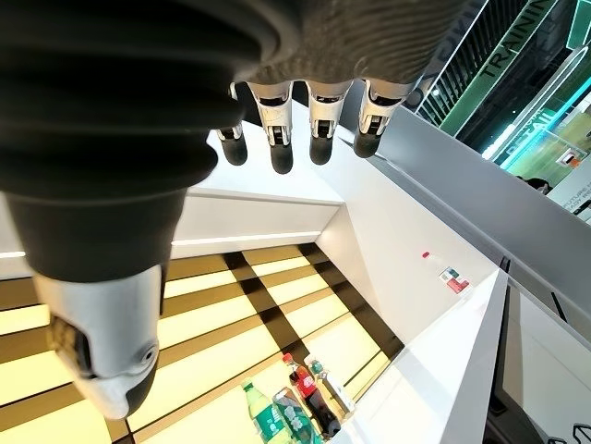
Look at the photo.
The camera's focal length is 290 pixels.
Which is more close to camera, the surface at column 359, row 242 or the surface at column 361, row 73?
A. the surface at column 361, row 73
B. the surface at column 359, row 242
A
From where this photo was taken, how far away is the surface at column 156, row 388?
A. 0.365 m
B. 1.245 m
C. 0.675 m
C
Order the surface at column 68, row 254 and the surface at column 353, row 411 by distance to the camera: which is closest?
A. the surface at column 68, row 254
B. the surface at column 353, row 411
A
